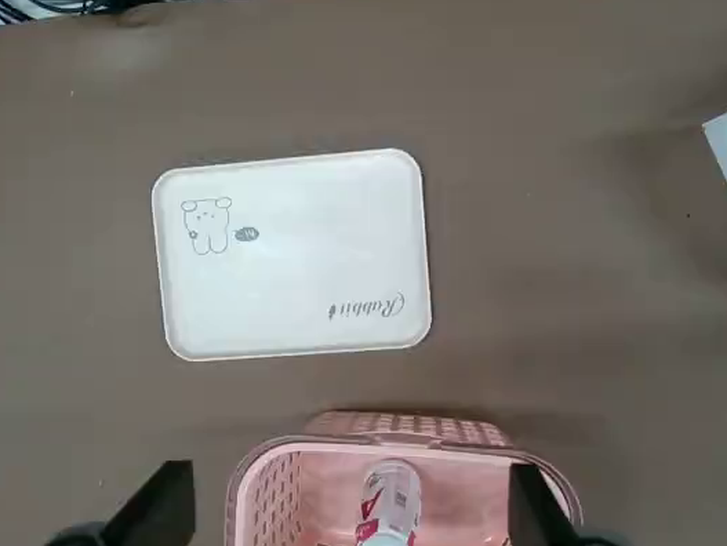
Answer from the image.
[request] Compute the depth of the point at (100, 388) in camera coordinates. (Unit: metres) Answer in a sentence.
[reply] It's about 0.647m away.
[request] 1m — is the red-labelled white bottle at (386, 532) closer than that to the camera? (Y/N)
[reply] Y
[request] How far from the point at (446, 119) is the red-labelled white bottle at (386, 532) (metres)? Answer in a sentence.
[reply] I'd say 0.426m.
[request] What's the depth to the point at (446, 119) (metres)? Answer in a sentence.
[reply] Its depth is about 0.597m.
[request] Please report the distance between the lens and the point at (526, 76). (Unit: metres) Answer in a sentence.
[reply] The camera is 0.587m from the point at (526, 76).
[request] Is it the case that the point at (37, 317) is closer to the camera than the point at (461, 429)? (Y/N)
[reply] N
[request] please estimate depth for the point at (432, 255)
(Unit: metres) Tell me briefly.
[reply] Approximately 0.602m.
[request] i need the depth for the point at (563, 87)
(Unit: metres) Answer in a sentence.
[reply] That's 0.583m.
